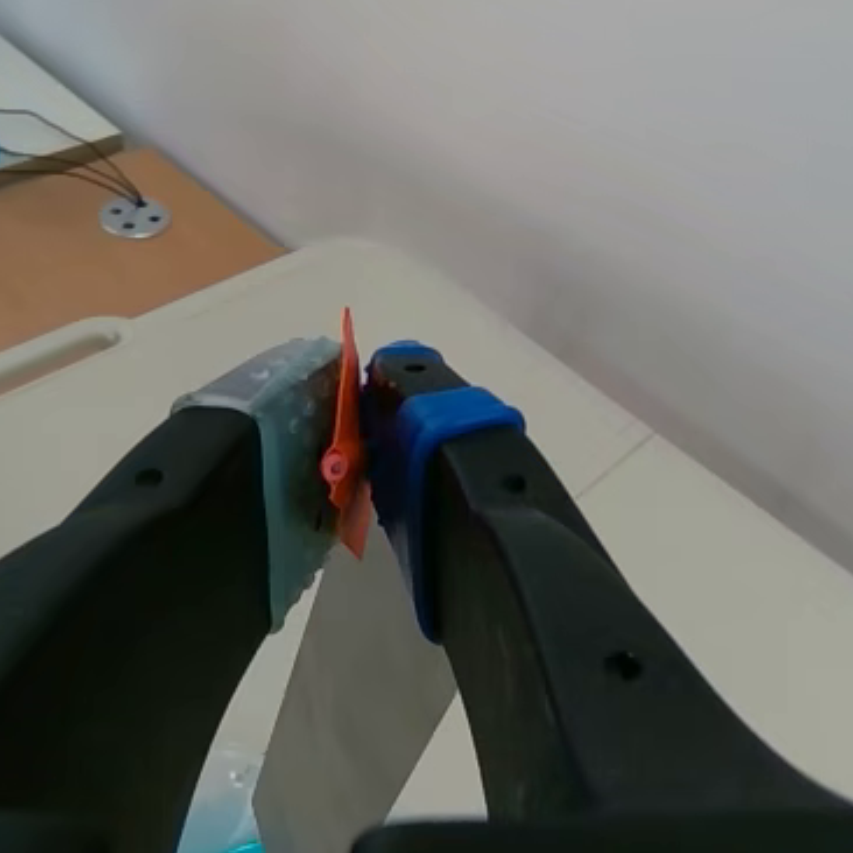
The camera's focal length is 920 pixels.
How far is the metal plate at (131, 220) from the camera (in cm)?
97.5
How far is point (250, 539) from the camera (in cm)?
10.1
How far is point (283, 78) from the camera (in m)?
0.895
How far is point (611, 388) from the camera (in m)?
0.786
